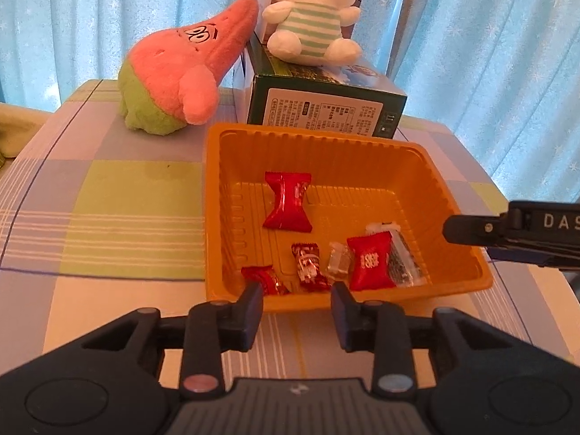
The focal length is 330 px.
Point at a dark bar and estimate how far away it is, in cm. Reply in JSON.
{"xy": [403, 256], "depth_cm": 33.6}
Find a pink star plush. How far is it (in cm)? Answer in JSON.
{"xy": [187, 74], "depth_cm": 38.3}
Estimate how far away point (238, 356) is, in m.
0.248
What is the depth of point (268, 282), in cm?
28.5
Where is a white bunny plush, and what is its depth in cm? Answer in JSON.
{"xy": [312, 11], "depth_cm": 33.8}
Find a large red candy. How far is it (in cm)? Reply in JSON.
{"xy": [287, 201], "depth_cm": 34.0}
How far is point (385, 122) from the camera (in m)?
0.427
